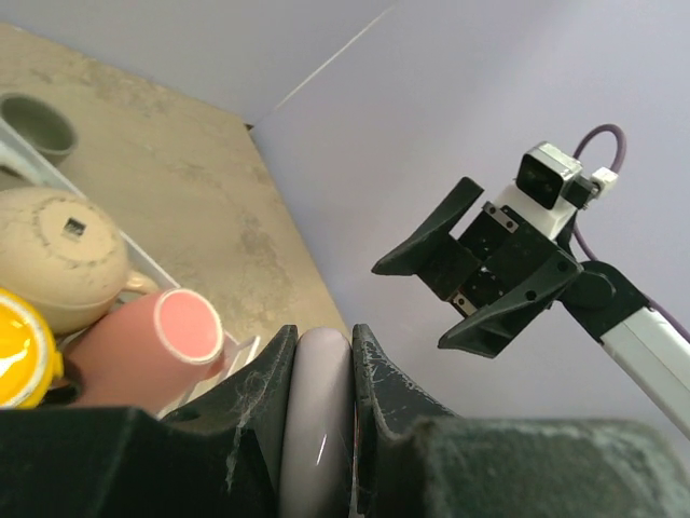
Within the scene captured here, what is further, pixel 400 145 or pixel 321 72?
pixel 321 72

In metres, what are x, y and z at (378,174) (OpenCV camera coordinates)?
(0.054, -0.169, 0.803)

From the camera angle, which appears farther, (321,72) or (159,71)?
(321,72)

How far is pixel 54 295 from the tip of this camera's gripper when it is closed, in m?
0.198

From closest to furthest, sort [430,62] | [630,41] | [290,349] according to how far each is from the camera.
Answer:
[290,349] → [630,41] → [430,62]

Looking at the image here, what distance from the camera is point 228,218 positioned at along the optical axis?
0.654 meters

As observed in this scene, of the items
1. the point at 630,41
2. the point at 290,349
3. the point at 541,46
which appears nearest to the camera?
the point at 290,349

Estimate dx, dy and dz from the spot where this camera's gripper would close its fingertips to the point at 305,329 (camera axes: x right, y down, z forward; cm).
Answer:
(-6.4, 8.3, 52.8)

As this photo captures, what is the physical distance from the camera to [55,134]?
416 mm

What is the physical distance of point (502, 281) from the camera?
356 mm

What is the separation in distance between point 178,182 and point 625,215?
665 mm

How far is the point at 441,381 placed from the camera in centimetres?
76.0

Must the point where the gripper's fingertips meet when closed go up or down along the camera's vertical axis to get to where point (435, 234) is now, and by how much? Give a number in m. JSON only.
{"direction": "up", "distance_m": 0.049}

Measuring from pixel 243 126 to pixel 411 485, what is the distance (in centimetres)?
90.1

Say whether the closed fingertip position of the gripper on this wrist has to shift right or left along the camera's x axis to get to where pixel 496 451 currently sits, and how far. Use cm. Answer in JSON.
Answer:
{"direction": "right", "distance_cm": 1.9}

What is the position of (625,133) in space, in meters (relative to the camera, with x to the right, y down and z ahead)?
(0.414, -0.194, 0.623)

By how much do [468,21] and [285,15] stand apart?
0.319 meters

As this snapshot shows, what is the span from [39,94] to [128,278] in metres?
0.322

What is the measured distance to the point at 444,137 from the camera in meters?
0.751

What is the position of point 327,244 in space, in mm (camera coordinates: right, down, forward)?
(-47, -37, 847)

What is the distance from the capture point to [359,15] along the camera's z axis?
2.546 feet

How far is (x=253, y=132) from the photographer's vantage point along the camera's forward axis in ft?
3.026

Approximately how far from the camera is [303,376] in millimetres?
96

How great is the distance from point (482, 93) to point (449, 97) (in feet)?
0.190

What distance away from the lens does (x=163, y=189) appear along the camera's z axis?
565 millimetres

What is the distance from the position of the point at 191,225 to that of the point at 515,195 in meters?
0.418

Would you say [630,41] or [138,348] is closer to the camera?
[138,348]
